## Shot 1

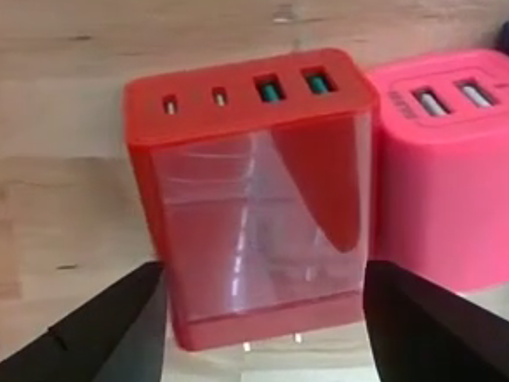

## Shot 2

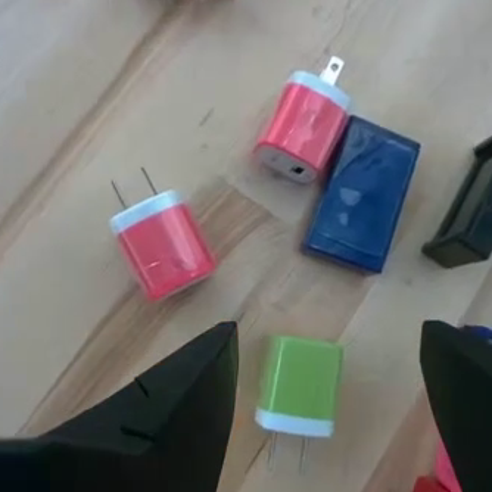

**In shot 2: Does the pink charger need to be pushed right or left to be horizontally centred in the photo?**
right

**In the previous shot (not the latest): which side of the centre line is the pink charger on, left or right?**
right

